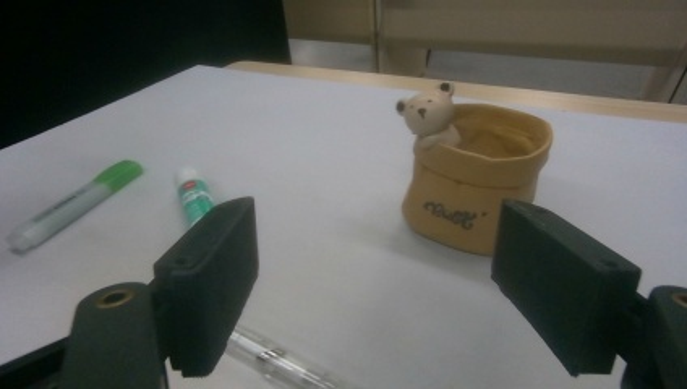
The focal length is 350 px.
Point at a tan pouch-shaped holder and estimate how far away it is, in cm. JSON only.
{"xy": [470, 174], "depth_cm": 19.8}
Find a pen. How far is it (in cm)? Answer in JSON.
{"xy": [55, 218], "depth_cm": 29.9}
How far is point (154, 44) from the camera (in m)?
0.884
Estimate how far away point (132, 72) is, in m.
0.840
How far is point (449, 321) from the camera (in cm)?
20.0
